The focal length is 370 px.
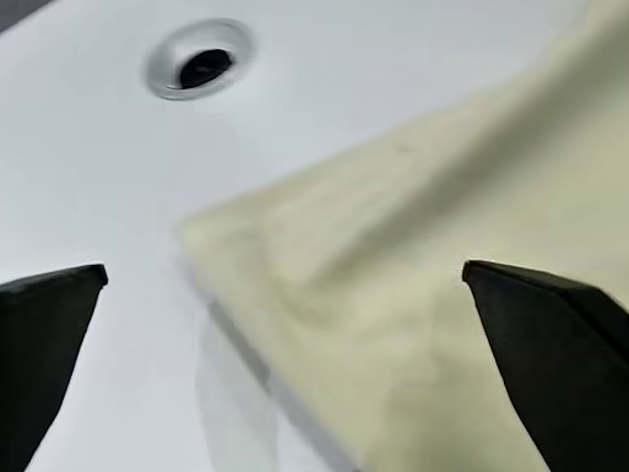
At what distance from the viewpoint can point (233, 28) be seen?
251mm

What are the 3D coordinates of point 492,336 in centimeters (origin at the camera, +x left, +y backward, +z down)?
(-4.3, -8.8, 2.4)

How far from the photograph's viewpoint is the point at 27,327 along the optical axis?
0.071m

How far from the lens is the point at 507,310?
8.3 cm

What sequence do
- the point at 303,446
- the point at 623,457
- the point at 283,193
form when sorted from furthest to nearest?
the point at 283,193, the point at 303,446, the point at 623,457

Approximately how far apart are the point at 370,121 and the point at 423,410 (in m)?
0.135

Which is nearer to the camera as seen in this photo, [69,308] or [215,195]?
[69,308]

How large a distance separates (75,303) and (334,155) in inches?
5.11

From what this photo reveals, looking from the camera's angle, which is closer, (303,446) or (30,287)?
(30,287)

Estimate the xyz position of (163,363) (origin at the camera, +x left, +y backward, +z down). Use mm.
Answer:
(62, -148, 52)

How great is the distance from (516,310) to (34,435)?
10.3 centimetres

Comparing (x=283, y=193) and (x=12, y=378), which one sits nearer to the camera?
(x=12, y=378)

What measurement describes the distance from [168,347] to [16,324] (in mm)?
89

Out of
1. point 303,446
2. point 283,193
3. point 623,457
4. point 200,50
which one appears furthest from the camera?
point 200,50

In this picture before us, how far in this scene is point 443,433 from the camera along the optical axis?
121mm

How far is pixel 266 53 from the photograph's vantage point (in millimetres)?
233

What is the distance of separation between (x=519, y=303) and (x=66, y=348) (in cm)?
10.1

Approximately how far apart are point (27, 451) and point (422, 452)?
0.110 meters

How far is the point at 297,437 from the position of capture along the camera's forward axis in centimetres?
12.8

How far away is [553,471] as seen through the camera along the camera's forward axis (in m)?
0.066

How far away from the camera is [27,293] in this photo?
0.233 feet

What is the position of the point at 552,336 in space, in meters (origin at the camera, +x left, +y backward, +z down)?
(-0.044, -0.067, 0.019)

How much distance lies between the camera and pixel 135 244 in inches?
7.08
